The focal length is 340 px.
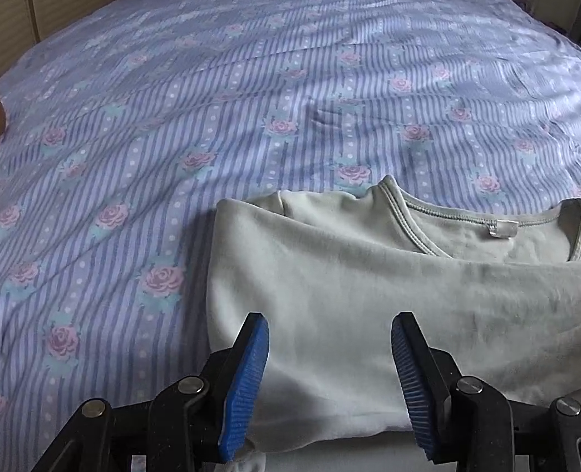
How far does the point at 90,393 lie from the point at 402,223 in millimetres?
190

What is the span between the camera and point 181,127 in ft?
0.792

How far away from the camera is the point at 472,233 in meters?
0.192

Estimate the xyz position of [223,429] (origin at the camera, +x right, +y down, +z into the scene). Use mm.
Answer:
(-16, 43, 67)

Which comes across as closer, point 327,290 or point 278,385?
point 278,385

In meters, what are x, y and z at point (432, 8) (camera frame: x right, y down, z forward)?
(0.291, -0.496, 0.572)

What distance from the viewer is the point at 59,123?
265mm

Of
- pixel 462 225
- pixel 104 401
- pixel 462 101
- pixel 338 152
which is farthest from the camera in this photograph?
pixel 462 101

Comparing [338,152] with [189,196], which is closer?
[189,196]

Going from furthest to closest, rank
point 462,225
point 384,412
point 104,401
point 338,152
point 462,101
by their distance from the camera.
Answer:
point 462,101
point 338,152
point 462,225
point 384,412
point 104,401

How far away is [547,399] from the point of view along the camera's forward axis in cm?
12.9

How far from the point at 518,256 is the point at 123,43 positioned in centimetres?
52.5

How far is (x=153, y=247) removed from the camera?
18.1 centimetres

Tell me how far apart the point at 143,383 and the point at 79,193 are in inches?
5.65

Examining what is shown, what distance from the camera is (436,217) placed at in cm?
19.7

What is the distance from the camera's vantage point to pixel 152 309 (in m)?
0.159

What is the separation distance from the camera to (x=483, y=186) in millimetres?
218

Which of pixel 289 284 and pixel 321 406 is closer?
pixel 321 406

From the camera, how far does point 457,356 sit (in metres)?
0.146

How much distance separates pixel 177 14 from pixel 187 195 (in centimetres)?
46.1

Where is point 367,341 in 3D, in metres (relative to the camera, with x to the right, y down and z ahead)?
(0.035, 0.049, 0.150)

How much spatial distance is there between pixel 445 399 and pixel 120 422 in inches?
3.11

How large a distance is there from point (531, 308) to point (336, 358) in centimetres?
11.5
